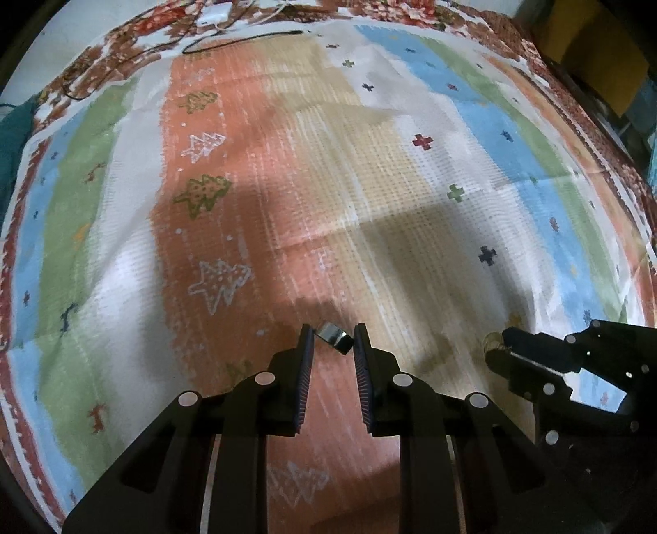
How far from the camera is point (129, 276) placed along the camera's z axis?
135mm

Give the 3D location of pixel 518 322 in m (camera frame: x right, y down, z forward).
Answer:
(0.146, 0.040, 0.157)

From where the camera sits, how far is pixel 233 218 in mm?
160

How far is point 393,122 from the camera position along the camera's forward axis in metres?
0.20

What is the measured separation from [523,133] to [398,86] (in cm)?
19.9

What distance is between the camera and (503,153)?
0.21 meters

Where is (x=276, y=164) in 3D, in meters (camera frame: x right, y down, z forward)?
(-0.043, -0.081, 0.176)

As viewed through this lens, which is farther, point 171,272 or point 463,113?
point 463,113

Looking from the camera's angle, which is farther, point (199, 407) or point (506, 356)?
point (506, 356)

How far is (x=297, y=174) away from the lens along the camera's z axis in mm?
176

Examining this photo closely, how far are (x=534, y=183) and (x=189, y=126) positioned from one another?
14.69 inches

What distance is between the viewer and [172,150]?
176 mm

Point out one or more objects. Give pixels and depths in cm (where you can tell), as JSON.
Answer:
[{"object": "striped cloth", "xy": [369, 185], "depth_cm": 17.9}, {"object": "silver ring", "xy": [335, 336]}, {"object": "white charger", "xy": [214, 16]}, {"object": "gold ring", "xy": [490, 339]}]

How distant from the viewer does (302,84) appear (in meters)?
0.22

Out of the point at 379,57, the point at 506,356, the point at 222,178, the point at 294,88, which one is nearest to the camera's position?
the point at 506,356

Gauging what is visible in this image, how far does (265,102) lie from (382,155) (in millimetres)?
129

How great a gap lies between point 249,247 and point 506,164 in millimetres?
265

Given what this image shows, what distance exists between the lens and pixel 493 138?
0.710 feet
